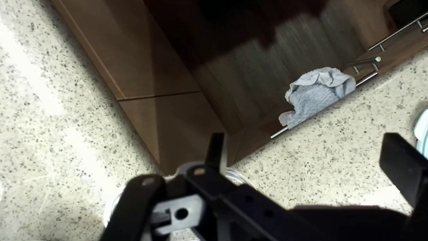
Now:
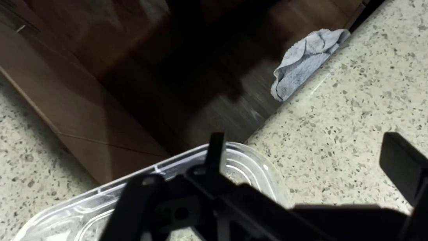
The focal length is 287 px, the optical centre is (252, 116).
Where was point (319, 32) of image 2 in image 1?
[331, 71]
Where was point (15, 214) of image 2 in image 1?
[105, 167]
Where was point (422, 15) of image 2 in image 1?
[404, 96]
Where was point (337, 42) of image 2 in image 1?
[342, 84]
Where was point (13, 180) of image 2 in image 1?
[104, 147]
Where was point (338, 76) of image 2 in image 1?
[324, 129]
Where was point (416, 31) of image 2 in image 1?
[394, 108]
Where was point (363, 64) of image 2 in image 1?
[345, 124]
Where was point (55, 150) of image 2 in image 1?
[129, 133]
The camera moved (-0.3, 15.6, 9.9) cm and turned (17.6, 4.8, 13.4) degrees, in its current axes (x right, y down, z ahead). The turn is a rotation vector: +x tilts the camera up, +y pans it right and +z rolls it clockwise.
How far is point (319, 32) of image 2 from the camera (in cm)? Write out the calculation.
In image 1: (331, 71)
Lens distortion: small
Corrected for the turn = (331, 71) rotated by (-17.6, -4.8, -13.4) degrees = (303, 145)
Parallax in y = 145 - 32 = 113 px
Pixels from centre = 145 - 116 = 29 px
Depth = (focal length * move down - pixels from centre * move ahead) / parallax = (287 * 15.6 - 29 * 9.9) / 113 = (4477.2 - 287.1) / 113 = 4190.1 / 113 = 37.1 cm
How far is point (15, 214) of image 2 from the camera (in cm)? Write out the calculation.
In image 1: (105, 167)
Lens distortion: small
Corrected for the turn = (105, 167) rotated by (-17.6, -4.8, -13.4) degrees = (81, 316)
Parallax in y = 316 - 214 = 102 px
Pixels from centre = 316 - 116 = 200 px
Depth = (focal length * move down - pixels from centre * move ahead) / parallax = (287 * 15.6 - 200 * 9.9) / 102 = (4477.2 - 1980) / 102 = 2497.2 / 102 = 24.5 cm
